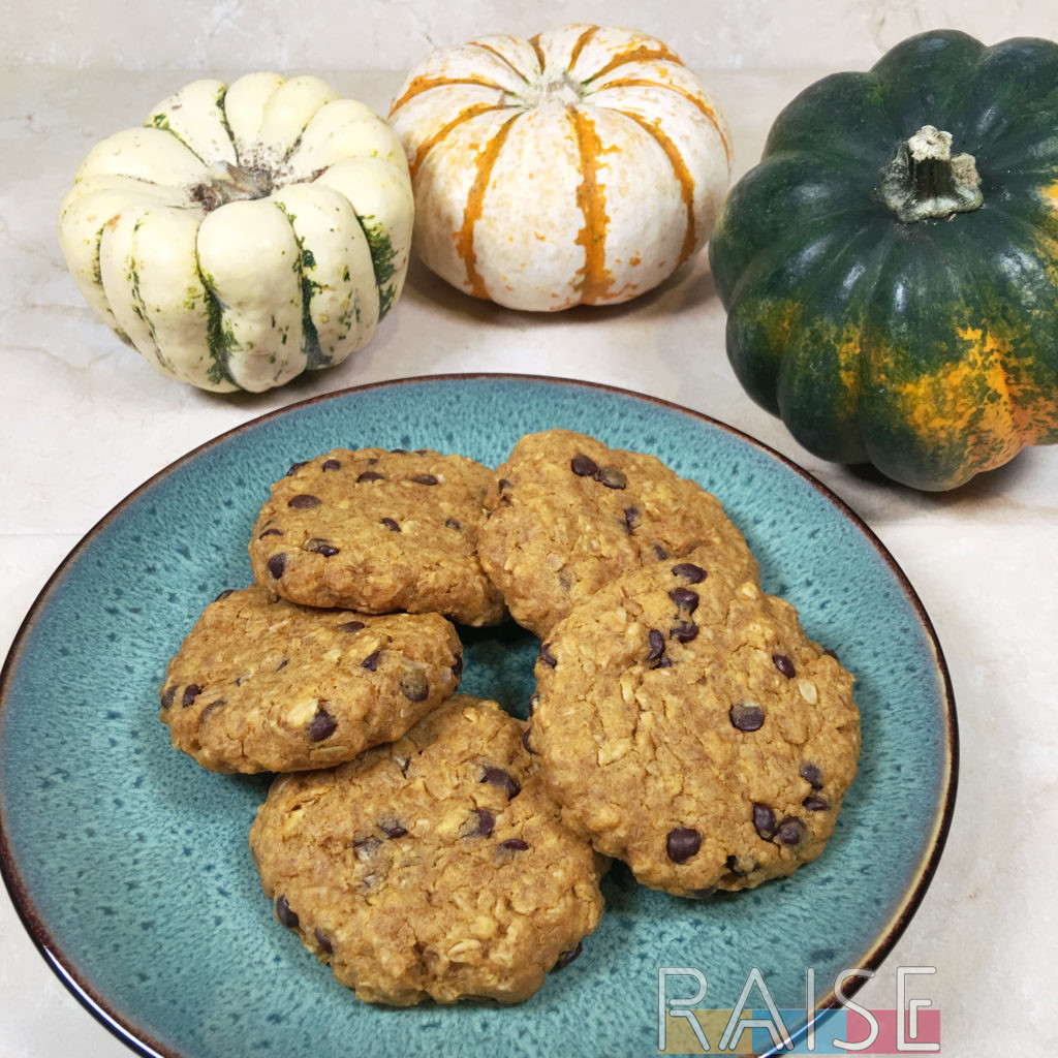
Operator: Tell me the width of the white pumpkin with green stripes at pixel (243, 231) in the real world. No need to be exact. Answer in a sentence.
Robot: That'd be about 0.10 metres.
Operator: Judging by the image, how wide do you think the white pumpkin with orange stripes at pixel (561, 164) is? No need to be exact. Tell me briefly.
Robot: 0.10 metres
Operator: Check whether the pumpkin stem at pixel (929, 179) measures more than 0.01 metres from side to side. True or false?
Robot: true
Operator: Test: the cookie at pixel (431, 864) width greater than 0.03 metres? True or false?
Robot: true
Operator: What distance is there between the orange stripe on pumpkin at pixel (592, 213) and the cookie at pixel (431, 864)? No need to be exact. Tell me briefly.
Robot: Roughly 0.22 metres.
Operator: Estimate depth: the cookie at pixel (431, 864). No need to be exact. Answer in a sentence.
Robot: It's about 0.37 metres away.
Operator: how far away is the pumpkin stem at pixel (929, 179) from the white pumpkin with green stripes at pixel (243, 231)
No need to be exact. Tell me briefly.
Robot: Approximately 0.18 metres.
